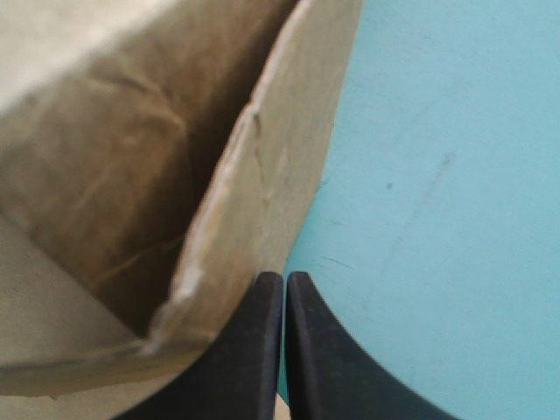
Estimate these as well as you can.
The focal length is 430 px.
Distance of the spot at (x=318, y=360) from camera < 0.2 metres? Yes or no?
yes
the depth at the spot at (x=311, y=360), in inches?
3.0
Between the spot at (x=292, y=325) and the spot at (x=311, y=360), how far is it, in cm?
1.9
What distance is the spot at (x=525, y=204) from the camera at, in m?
0.253
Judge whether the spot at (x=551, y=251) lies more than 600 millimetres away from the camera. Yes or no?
no
